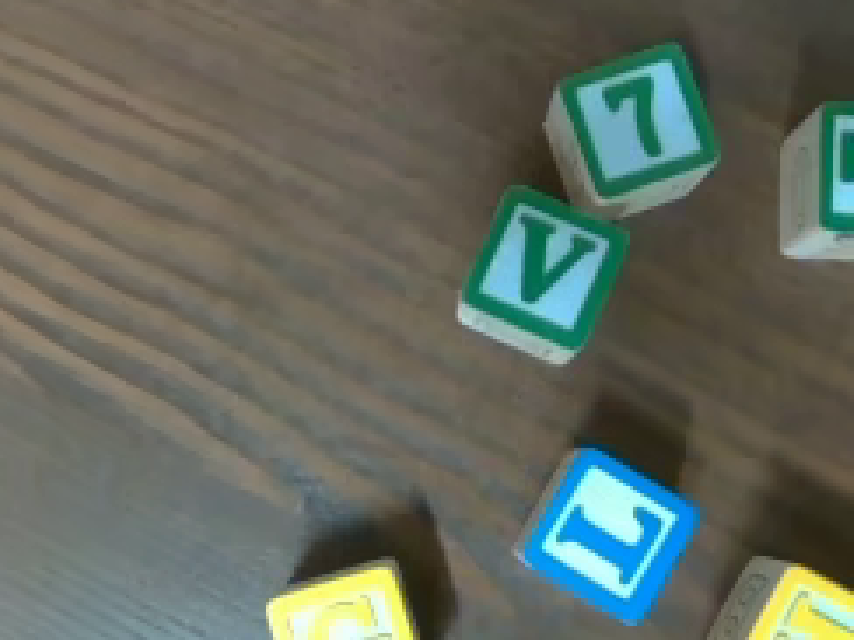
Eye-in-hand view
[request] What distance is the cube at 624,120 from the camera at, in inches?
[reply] Its depth is about 10 inches.
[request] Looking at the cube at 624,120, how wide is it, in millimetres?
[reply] About 35 millimetres, judging by the image.
